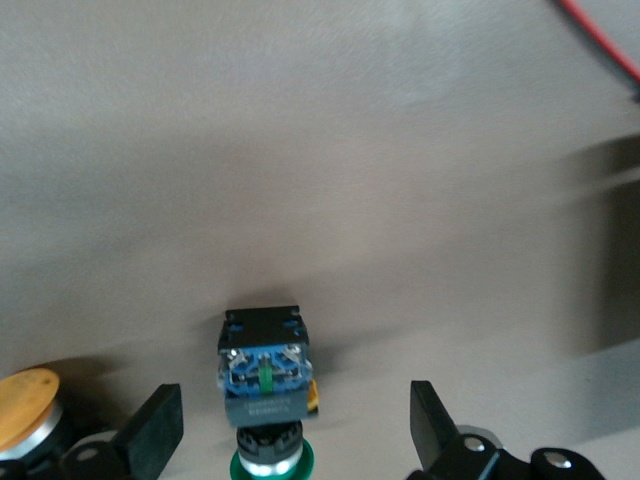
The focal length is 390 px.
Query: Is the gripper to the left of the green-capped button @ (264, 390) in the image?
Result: No.
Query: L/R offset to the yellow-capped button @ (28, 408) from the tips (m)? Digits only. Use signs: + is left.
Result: +0.101
